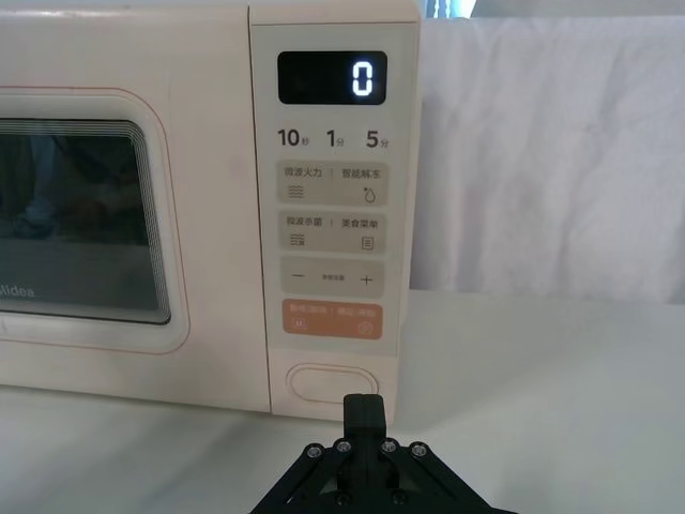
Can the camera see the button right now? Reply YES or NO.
YES

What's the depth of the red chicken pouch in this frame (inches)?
can't see any red chicken pouch

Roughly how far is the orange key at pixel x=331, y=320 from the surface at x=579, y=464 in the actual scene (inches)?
7.1 inches

